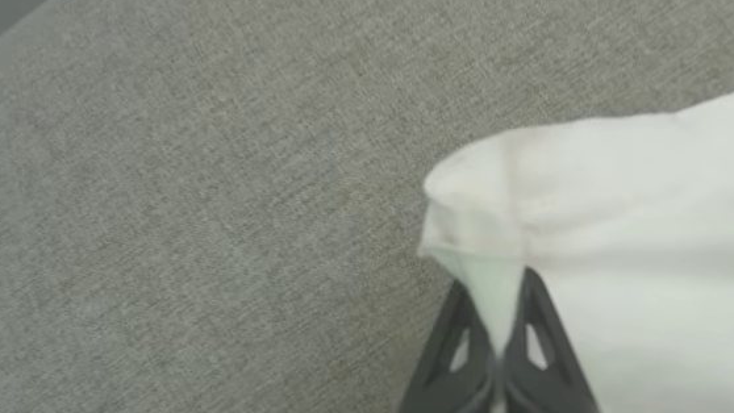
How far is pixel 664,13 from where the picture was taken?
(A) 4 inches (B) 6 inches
B

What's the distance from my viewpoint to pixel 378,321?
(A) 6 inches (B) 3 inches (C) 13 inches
A

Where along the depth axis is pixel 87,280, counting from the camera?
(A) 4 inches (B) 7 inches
B

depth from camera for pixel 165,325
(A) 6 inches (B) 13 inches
A

